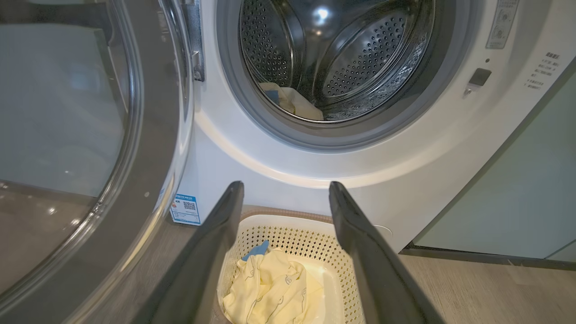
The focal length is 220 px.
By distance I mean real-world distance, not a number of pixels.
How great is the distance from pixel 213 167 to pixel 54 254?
251 mm

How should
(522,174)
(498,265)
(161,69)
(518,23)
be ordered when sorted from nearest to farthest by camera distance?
(161,69) < (518,23) < (522,174) < (498,265)

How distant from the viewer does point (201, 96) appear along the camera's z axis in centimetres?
35.0

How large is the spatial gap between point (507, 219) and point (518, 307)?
313mm

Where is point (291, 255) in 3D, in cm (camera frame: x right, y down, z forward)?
(1.0, 24.7, 55.2)

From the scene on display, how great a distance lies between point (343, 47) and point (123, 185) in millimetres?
623

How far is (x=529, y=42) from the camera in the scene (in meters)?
0.254

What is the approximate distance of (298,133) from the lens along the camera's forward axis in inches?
15.25

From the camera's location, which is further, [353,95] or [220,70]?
[353,95]

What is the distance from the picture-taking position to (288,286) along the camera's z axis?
438mm

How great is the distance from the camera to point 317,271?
544mm

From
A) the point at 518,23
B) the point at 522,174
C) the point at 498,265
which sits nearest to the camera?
the point at 518,23

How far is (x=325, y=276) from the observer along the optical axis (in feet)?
1.761

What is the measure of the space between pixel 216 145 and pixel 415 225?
0.464 metres

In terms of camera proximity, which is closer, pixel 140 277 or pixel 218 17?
pixel 218 17

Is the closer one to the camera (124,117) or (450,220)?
(124,117)

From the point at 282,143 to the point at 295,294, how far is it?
0.309 meters

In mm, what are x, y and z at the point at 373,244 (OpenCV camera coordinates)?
(27, 27, 68)

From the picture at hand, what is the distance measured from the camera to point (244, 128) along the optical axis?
1.252 feet

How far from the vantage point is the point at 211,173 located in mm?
431

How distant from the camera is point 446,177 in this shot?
397 mm

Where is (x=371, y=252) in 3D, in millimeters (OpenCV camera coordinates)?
(26, 29, 67)

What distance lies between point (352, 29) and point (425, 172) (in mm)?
437
